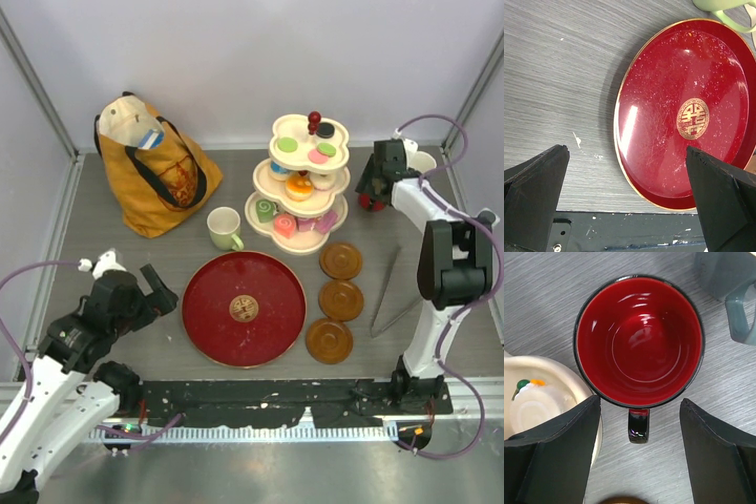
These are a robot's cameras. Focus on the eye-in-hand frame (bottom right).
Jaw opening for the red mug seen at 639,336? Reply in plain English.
A grasp on the red mug seen at 639,336 requires a jaw opening of about 8.8 centimeters.
